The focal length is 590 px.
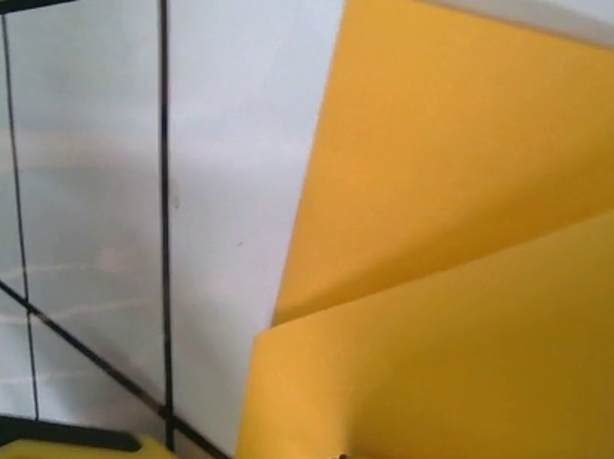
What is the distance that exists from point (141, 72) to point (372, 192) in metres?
0.071

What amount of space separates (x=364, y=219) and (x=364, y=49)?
0.080 feet

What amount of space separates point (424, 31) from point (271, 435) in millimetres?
76

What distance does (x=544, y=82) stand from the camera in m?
0.067

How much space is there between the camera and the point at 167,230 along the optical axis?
0.133 m

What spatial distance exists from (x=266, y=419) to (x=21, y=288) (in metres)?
0.145

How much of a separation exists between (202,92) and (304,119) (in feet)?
0.098

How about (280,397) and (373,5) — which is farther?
(280,397)

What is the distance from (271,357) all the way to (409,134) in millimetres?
49

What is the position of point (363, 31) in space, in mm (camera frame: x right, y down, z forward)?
(8, -28, 86)

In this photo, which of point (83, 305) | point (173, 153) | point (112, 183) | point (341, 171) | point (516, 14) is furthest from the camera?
point (83, 305)

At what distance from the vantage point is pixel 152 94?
0.431 feet

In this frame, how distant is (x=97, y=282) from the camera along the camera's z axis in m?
0.165

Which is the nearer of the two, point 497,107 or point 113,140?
point 497,107

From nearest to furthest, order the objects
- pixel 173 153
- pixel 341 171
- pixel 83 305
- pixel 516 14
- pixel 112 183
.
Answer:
pixel 516 14 < pixel 341 171 < pixel 173 153 < pixel 112 183 < pixel 83 305

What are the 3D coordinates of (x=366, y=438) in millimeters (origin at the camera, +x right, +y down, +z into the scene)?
(9, 33, 90)

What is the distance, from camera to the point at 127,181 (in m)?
0.145

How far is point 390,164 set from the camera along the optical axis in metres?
0.084

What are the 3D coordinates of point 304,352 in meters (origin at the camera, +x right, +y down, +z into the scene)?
(0.000, 0.021, 0.099)

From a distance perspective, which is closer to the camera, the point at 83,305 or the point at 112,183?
the point at 112,183

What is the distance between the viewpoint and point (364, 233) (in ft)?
0.292

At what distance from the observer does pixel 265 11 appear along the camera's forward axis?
0.331ft

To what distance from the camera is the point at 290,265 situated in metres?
0.102
